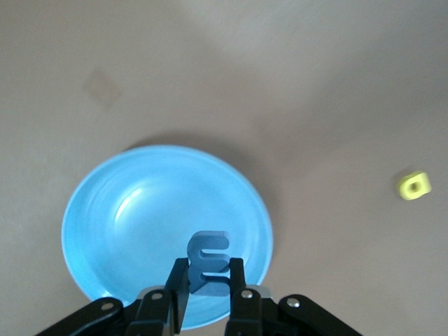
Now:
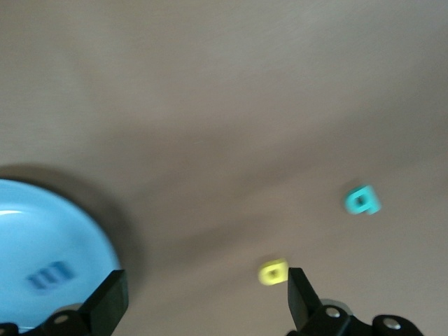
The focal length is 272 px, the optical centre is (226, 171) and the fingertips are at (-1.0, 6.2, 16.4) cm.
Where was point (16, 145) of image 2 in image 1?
[147, 116]
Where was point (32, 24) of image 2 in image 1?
out of view
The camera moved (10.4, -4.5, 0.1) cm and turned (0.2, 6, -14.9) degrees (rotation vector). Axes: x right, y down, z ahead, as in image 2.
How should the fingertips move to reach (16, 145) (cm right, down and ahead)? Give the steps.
In image 1: (147, 116)
Lens distortion: small
Corrected for the turn = (147, 116) rotated by (-0.2, -6, 14.9) degrees = (133, 92)
Shift in x = 133 - 16 = 117 px
Pixels from centre = 133 - 226 = -93 px
Depth = (focal length * move right - pixels from centre * move ahead) / shift = (272 * 10.4 - (-93) * 0.1) / 117 = (2828.8 - (-9.3)) / 117 = 2838.1 / 117 = 24.3 cm
Right of the camera ~ -19.0 cm
Down from the camera ~ -2.3 cm
Offset = (right, down, depth) - fingertips = (-19.0, -2.3, 24.3) - (-1.0, 6.2, 16.4) = (-18.0, -8.5, 7.9) cm
Between the fingers? no
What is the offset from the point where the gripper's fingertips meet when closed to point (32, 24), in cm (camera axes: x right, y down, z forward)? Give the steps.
In image 1: out of view, so can't triangulate
Depth by eye ~ 21.0 cm
Right of the camera ~ -15.1 cm
Down from the camera ~ -11.5 cm
Offset = (right, down, depth) - fingertips = (-15.1, -11.5, 21.0) - (-1.0, 6.2, 16.4) = (-14.1, -17.7, 4.6) cm
Between the fingers? no
